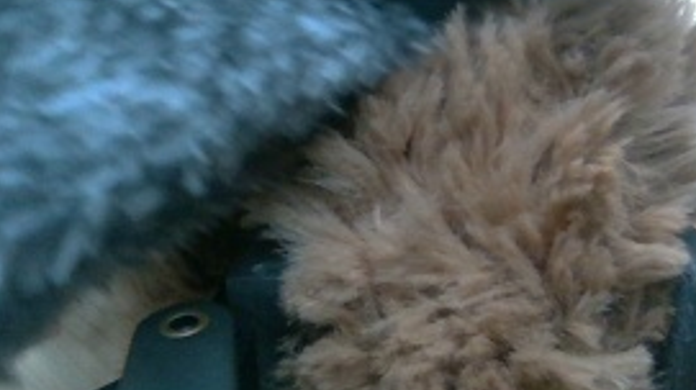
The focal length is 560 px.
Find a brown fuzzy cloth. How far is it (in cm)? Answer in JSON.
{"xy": [478, 221], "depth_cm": 7.2}
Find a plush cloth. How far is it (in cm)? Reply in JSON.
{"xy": [93, 83], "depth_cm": 6.7}
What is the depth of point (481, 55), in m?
0.075
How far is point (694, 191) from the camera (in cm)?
7.7
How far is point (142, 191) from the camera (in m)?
0.068
